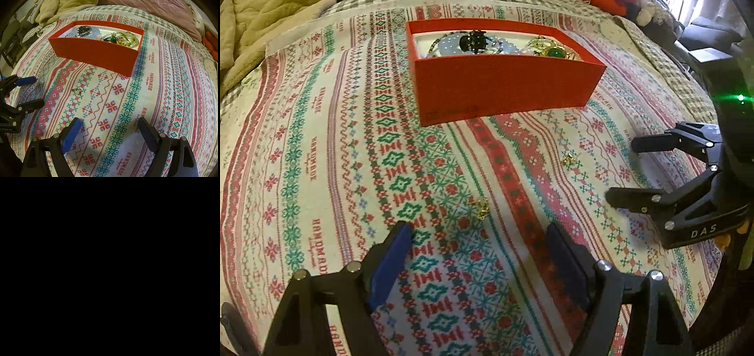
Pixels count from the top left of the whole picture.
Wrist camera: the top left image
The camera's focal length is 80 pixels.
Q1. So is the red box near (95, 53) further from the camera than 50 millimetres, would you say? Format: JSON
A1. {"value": true}

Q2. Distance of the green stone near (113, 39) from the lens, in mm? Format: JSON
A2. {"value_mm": 109}

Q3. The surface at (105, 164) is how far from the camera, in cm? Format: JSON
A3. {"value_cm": 8.6}

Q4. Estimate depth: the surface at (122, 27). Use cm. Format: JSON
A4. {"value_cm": 13.0}

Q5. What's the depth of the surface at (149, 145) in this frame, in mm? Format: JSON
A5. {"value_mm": 68}

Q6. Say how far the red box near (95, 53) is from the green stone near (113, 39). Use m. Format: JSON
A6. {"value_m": 0.037}

